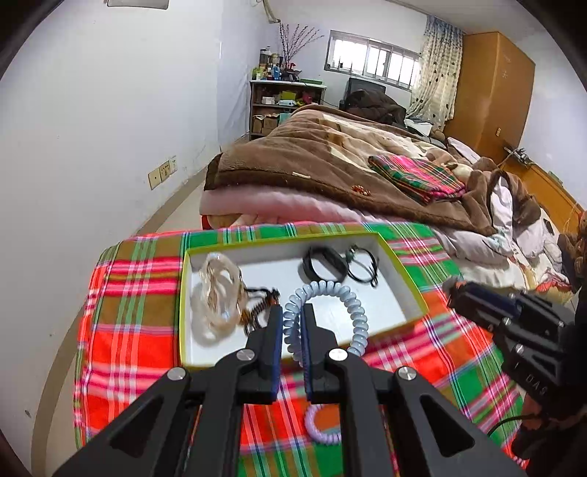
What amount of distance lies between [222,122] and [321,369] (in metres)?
1.86

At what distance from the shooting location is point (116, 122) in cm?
59.3

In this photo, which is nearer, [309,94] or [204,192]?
[204,192]

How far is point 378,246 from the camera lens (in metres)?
0.33

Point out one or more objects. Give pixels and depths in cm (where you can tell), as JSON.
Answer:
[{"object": "pale blue coil bracelet", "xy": [354, 312]}, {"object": "black band", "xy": [323, 266]}, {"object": "plaid cloth", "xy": [128, 330], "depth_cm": 20.3}, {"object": "bead", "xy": [361, 266], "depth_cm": 31.8}, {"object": "lilac coil bracelet", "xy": [319, 428]}, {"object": "yellow-rimmed tray", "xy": [404, 275], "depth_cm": 27.9}]

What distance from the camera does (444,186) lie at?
0.69 m

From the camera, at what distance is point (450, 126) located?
1.77 m

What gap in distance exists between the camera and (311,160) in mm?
545

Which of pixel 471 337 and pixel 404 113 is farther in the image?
pixel 404 113

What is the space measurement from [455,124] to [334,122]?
191.2 cm

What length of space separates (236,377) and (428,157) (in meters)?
1.32

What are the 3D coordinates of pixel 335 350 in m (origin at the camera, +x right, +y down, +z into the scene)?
(0.017, 0.038, 0.080)

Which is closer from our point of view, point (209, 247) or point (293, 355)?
point (293, 355)

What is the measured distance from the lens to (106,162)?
0.62 meters

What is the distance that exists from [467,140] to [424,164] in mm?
1590

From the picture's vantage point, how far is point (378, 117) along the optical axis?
5.953 ft

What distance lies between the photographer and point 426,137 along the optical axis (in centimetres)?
182.9

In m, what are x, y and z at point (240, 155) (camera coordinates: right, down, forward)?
(-0.118, -0.229, 0.492)
